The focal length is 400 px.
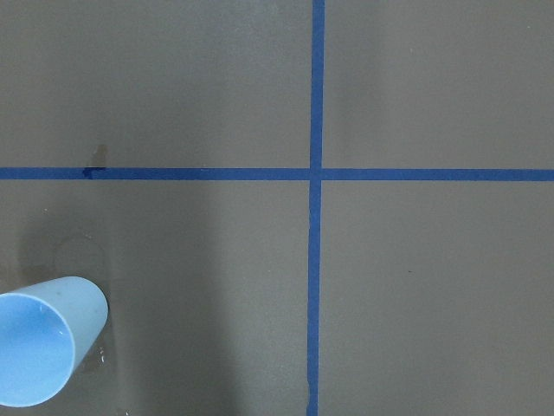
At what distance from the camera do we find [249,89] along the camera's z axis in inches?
12.97

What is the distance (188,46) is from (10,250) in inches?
8.90

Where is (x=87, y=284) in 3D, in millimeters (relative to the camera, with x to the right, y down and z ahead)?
(-155, 64, 327)

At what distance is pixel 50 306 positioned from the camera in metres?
0.26

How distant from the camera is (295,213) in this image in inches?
13.37

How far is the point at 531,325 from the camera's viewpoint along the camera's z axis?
35.4 cm

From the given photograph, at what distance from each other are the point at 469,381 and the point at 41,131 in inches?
16.82

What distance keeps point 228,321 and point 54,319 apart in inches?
5.81

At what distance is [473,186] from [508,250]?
0.07 meters

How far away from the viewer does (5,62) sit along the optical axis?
322 millimetres

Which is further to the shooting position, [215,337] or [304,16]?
[215,337]

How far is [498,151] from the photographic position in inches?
13.38

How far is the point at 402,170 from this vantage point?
33.9cm

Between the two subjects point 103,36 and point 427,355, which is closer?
point 103,36

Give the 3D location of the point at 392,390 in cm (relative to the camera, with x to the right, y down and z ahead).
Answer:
(10.3, 16.4, 35.6)

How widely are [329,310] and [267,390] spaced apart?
0.09 metres

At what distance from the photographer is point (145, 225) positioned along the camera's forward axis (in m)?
0.34

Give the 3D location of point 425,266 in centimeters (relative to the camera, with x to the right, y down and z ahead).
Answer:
(12.9, 5.2, 34.7)

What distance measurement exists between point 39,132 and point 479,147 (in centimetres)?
36.7

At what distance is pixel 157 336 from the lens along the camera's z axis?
1.134 ft
